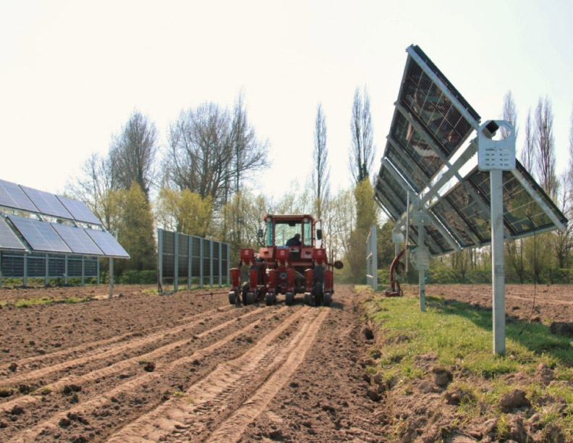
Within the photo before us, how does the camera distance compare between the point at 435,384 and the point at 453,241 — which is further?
the point at 453,241

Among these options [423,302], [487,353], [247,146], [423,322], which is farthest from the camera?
[247,146]

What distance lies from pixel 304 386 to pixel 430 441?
179 centimetres

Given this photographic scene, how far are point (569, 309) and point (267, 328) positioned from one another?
6.38 metres

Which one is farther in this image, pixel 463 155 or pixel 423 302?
pixel 423 302

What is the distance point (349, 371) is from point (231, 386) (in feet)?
5.13

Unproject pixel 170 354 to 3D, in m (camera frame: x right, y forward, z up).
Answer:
(-1.55, 6.70, -1.77)

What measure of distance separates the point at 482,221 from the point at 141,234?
31.2 m

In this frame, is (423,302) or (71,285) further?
(71,285)

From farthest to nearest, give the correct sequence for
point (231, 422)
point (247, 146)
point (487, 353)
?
point (247, 146), point (487, 353), point (231, 422)

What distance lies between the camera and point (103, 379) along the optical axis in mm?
5250

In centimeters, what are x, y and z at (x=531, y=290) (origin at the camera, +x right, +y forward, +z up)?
(936, 1920, -264)

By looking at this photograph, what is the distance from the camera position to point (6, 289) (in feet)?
66.5

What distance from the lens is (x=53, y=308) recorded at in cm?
1267

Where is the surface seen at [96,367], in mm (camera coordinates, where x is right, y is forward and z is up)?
(-2195, 5809, -1685)

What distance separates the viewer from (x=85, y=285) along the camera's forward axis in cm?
2711

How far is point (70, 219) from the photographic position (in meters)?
20.0

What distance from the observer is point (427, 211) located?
42.6 feet

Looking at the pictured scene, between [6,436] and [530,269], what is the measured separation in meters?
31.3

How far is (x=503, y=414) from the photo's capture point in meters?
3.67

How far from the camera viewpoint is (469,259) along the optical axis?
34.8 meters

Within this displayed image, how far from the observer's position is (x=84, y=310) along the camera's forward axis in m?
12.0

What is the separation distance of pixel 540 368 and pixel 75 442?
3870mm
